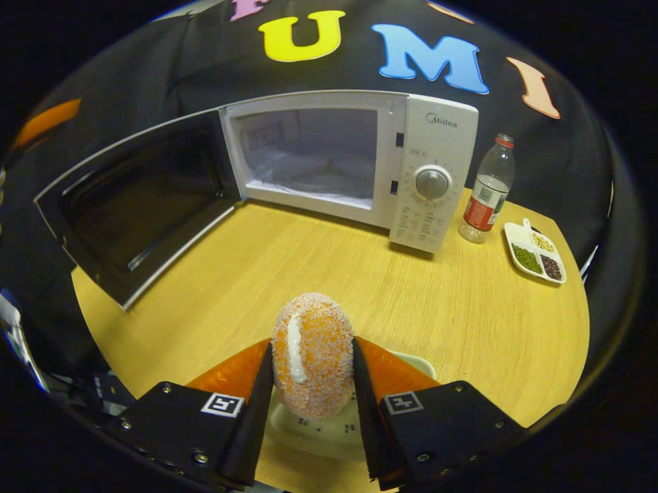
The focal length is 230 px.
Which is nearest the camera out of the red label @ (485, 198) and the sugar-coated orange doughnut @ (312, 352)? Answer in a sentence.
Between the red label @ (485, 198) and the sugar-coated orange doughnut @ (312, 352), the lens is nearest to the sugar-coated orange doughnut.
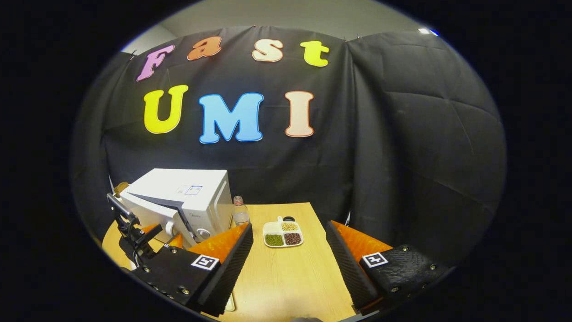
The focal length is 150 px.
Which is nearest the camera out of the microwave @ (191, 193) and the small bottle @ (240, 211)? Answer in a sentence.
Between the microwave @ (191, 193) and the small bottle @ (240, 211), the lens is nearest to the microwave.
